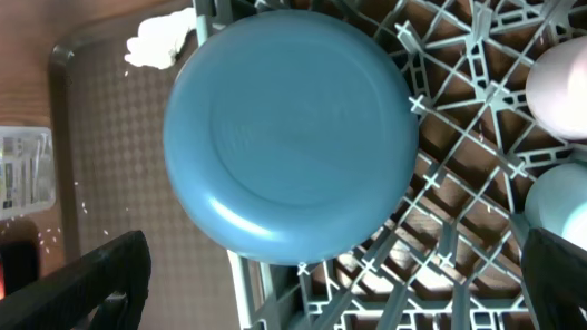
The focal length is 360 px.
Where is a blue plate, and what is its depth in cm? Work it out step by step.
Location: (291, 124)
Edges: (164, 138), (417, 138)
Apparent size = 417 - 164 = 253 px
Physical size ~ 18.0 cm
Depth = focal length * physical size / apparent size = 360 * 18.0 / 253 = 25.6 cm
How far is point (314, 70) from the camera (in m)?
0.26
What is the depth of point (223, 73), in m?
0.25
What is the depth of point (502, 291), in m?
0.31
